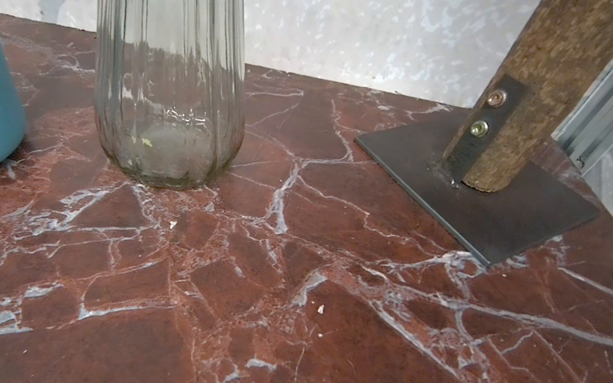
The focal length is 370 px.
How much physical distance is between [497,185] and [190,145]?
242 millimetres

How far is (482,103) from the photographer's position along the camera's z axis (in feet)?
1.033

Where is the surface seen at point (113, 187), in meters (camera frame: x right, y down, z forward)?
(-0.132, -0.003, 0.236)

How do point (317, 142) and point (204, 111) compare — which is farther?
point (317, 142)

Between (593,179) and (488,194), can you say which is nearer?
(488,194)

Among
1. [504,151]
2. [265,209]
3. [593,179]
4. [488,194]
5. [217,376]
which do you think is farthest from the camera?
[593,179]

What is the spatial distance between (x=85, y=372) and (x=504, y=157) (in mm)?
309

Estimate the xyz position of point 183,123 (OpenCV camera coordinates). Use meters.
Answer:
(-0.076, -0.038, 0.220)

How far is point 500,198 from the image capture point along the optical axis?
339 mm

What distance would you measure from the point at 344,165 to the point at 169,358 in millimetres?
207

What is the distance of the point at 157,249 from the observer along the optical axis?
0.210 metres

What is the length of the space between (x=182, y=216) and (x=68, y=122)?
0.131 m

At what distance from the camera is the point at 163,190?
247mm

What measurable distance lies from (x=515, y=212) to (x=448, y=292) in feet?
0.367

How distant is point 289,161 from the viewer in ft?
1.015

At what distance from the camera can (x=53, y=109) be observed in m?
0.276

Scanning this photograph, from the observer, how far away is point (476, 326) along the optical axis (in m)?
0.240

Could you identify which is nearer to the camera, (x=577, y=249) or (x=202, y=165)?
(x=202, y=165)

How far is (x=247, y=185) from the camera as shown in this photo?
275 mm

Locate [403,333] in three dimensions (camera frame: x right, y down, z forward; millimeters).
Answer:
(51, 75, 220)

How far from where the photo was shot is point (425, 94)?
1.569 feet

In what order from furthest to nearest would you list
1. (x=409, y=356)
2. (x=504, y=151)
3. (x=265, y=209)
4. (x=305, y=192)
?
1. (x=504, y=151)
2. (x=305, y=192)
3. (x=265, y=209)
4. (x=409, y=356)

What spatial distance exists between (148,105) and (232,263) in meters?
0.100
